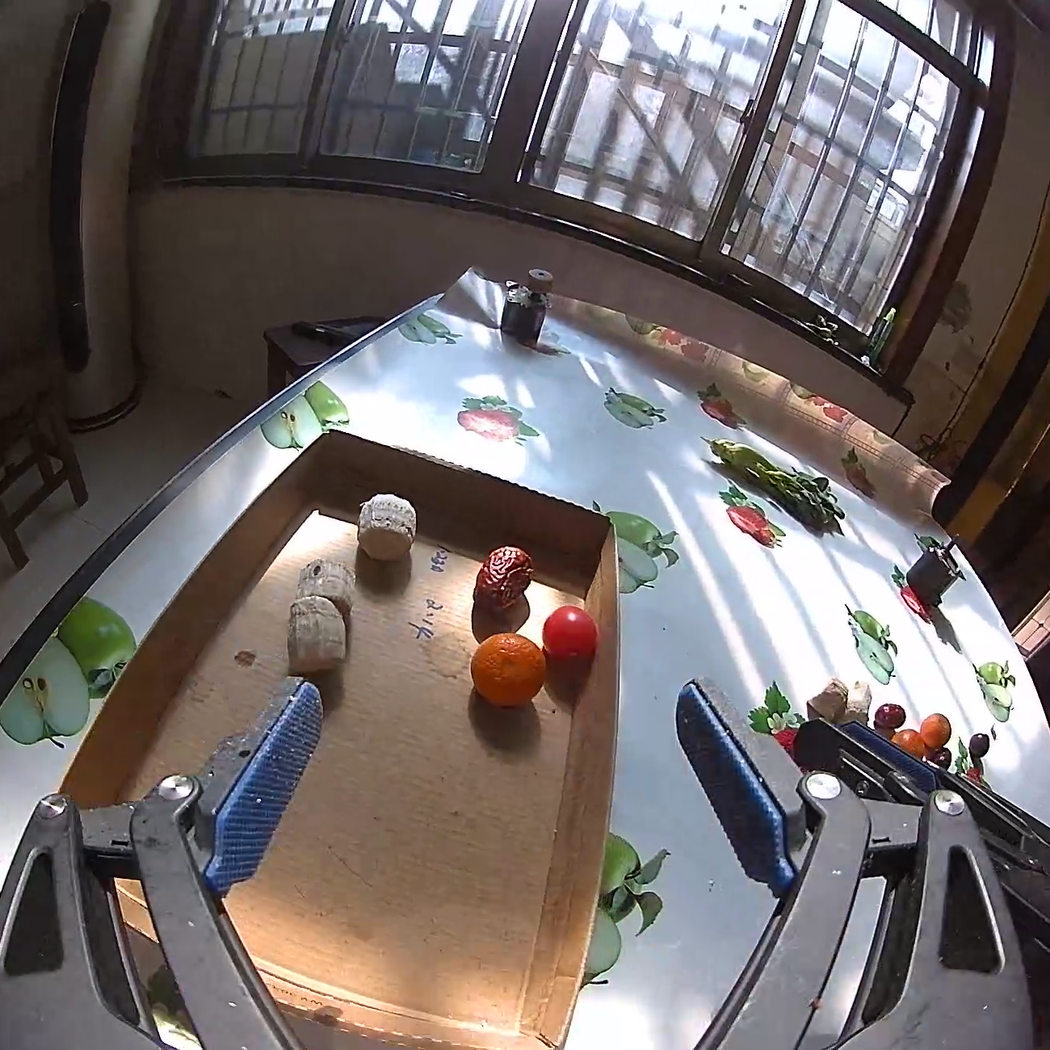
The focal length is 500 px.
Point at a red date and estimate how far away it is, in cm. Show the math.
Pixel: (503, 577)
Edge pixels: (481, 566), (525, 588)
Apparent span = sqrt((525 - 481)^2 + (588 - 566)^2) = 49 px
Physical span ≈ 2.9 cm
Depth = focal length * physical span / apparent span = 500 * 2.9 / 49 = 29.6 cm
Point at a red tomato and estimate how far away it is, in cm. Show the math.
Pixel: (571, 632)
Edge pixels: (543, 632), (598, 632)
Apparent span = 598 - 543 = 55 px
Physical span ≈ 3.0 cm
Depth = focal length * physical span / apparent span = 500 * 3.0 / 55 = 27.3 cm
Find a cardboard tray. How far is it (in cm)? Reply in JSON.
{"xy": [418, 902], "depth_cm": 16.4}
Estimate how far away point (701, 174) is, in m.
1.019
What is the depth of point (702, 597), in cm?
34.7
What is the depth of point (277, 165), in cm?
114.7
